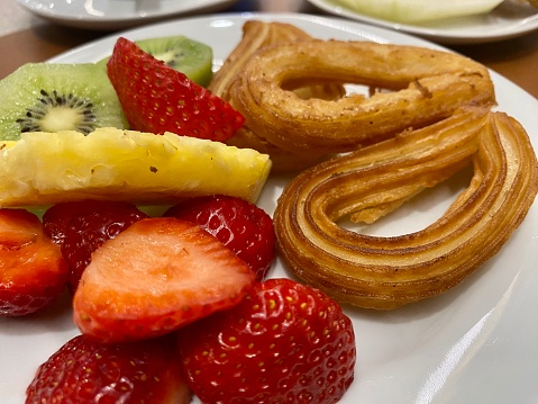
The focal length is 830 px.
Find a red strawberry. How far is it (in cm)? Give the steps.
Pixel: (156, 280)
Edges: (73, 305), (244, 262)
Apparent size = sqrt((244 - 73)^2 + (305 - 262)^2) = 176 px
True size: about 4.0 cm
Distance from the camera = focal length * true size / apparent size = 830 * 4.0 / 176 = 18.9 cm
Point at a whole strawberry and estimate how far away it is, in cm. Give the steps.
Pixel: (166, 97)
Edges: (108, 63), (233, 134)
Apparent size = sqrt((233 - 108)^2 + (134 - 63)^2) = 144 px
True size: about 4.1 cm
Distance from the camera = focal length * true size / apparent size = 830 * 4.1 / 144 = 23.6 cm
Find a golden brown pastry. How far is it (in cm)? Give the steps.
Pixel: (354, 114)
Edges: (230, 100), (491, 82)
Apparent size = sqrt((491 - 230)^2 + (100 - 82)^2) = 262 px
True size: about 7.8 cm
Distance from the camera = focal length * true size / apparent size = 830 * 7.8 / 262 = 24.7 cm
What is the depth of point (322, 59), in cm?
26.0
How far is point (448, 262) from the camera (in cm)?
21.1
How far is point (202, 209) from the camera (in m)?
0.22
